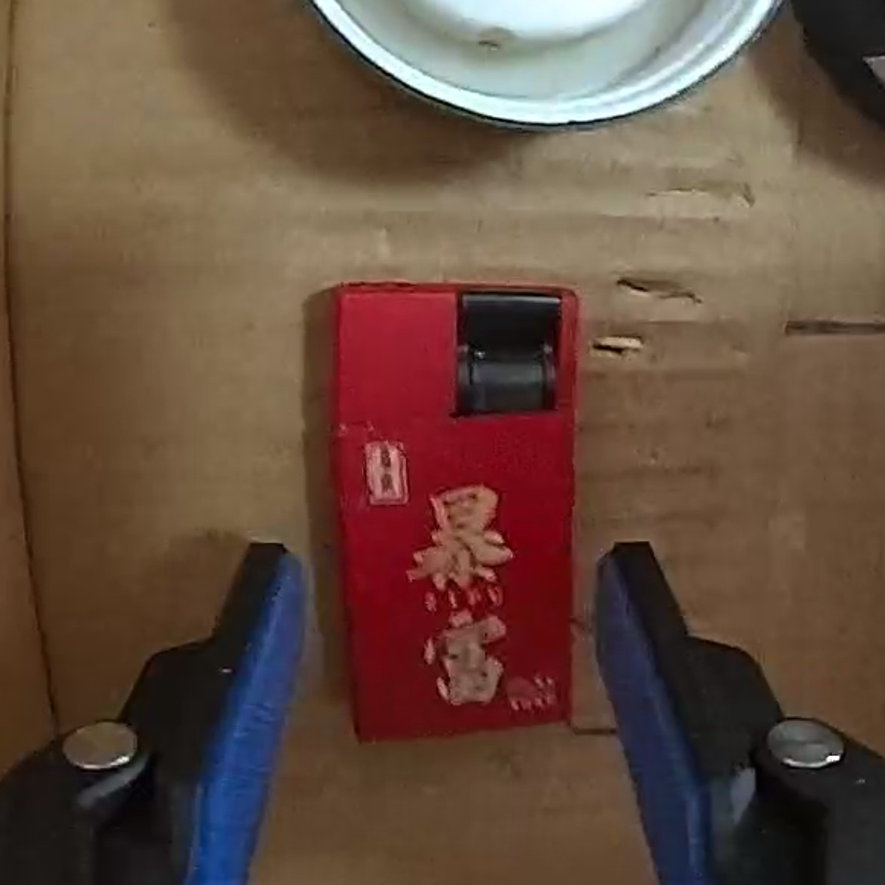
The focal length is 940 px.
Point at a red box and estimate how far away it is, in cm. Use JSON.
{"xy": [456, 391], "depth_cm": 12.5}
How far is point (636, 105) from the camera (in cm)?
10.5
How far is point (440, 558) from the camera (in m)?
0.128
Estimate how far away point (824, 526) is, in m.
0.149
